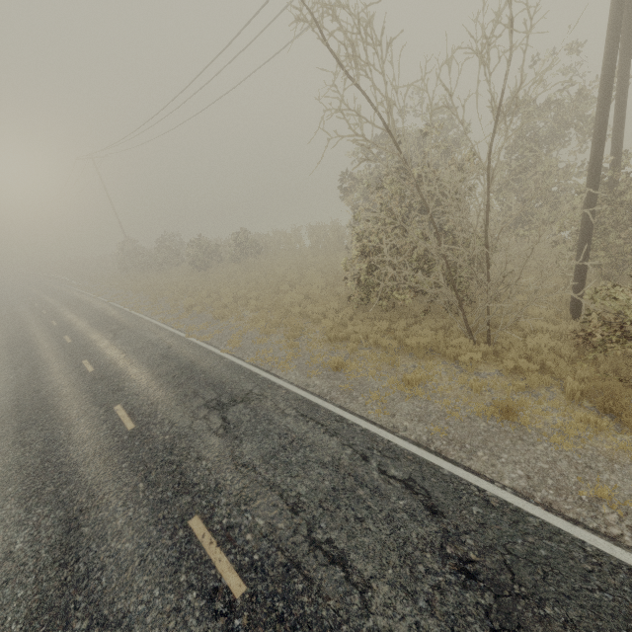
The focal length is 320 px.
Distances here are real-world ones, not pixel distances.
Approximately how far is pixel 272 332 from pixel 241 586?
349 inches

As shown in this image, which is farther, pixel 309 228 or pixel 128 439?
pixel 309 228

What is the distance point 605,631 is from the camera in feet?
11.4

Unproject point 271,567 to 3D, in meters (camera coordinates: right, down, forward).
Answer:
(-0.68, 3.78, 4.76)

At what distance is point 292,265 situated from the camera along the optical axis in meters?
21.2

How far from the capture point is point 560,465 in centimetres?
544

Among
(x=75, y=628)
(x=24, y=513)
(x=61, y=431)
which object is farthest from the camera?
(x=61, y=431)

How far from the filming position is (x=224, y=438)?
7516mm

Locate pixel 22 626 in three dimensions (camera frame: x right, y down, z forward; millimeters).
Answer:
(-4518, 4776, 4859)

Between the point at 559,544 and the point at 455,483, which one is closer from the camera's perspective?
the point at 559,544

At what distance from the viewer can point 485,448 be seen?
604cm

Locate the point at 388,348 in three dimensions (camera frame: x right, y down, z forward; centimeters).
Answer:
(217, 96, 947)

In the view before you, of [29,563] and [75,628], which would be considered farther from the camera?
[29,563]

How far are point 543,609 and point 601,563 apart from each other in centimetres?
105

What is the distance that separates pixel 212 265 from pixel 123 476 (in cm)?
2296

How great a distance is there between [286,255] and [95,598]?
2117 cm

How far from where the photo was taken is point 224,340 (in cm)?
1333

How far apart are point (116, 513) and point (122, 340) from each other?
11.0m

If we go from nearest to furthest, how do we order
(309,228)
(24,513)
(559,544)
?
(559,544)
(24,513)
(309,228)

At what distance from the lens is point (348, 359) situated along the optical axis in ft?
31.8

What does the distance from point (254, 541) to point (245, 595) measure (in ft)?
2.40

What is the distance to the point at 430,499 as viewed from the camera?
17.1ft

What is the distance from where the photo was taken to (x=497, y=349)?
28.6 ft
